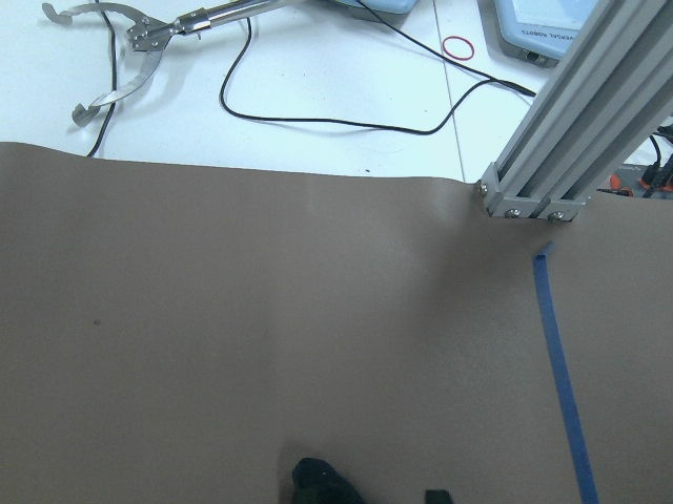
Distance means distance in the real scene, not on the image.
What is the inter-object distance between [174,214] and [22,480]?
16.7 centimetres

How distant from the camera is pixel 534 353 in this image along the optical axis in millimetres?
307

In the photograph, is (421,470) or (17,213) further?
(17,213)

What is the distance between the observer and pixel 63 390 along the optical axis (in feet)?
0.857

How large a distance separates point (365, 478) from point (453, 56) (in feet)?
1.666

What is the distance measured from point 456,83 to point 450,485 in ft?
1.493

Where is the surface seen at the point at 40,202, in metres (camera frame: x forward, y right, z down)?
(0.310, -0.189, -0.034)

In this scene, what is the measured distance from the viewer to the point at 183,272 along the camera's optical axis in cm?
30.2

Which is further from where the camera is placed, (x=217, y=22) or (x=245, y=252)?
(x=217, y=22)

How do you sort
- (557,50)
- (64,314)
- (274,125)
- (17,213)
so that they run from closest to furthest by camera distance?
(64,314)
(17,213)
(274,125)
(557,50)

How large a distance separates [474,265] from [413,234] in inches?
1.80

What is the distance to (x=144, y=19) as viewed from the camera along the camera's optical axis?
51.3 cm

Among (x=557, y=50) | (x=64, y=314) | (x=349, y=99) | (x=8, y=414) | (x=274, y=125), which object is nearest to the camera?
(x=8, y=414)

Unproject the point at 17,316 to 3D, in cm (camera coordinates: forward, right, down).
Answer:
(27.6, -18.1, 3.5)

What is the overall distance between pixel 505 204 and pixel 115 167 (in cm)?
26.6

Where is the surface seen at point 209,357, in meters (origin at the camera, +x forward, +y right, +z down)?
(0.280, -0.073, 0.059)

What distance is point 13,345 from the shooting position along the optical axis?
0.881 ft

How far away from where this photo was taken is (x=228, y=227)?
0.320 meters

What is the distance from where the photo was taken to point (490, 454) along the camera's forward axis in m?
0.275

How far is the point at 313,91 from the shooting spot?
0.535 m

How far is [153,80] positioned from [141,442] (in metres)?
0.390

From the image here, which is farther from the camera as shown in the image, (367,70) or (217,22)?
(367,70)

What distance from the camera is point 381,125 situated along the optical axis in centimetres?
52.3
